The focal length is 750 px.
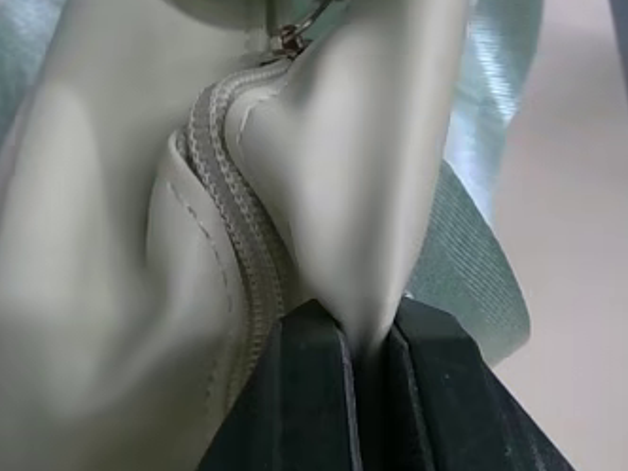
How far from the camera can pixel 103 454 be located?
4.13 inches

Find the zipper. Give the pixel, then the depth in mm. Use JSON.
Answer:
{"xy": [241, 248], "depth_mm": 102}

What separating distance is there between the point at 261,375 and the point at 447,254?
6.2cm

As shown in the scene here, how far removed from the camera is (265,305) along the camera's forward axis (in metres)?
0.101

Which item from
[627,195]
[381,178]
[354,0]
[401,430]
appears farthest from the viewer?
[627,195]

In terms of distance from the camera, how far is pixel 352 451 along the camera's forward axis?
0.213 ft

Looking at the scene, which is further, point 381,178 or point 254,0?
point 254,0

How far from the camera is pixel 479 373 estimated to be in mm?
74

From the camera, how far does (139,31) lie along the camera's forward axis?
126mm

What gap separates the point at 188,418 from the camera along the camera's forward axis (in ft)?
0.345

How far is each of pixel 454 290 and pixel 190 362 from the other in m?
0.048

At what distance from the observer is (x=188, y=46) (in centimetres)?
12.7

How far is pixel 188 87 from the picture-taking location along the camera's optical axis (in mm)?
125

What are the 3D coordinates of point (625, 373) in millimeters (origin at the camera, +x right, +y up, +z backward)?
(102, -46, -245)

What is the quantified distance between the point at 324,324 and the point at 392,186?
0.80 inches

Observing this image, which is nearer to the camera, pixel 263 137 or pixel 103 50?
pixel 263 137

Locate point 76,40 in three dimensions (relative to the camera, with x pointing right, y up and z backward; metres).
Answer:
(-0.040, 0.033, -0.125)
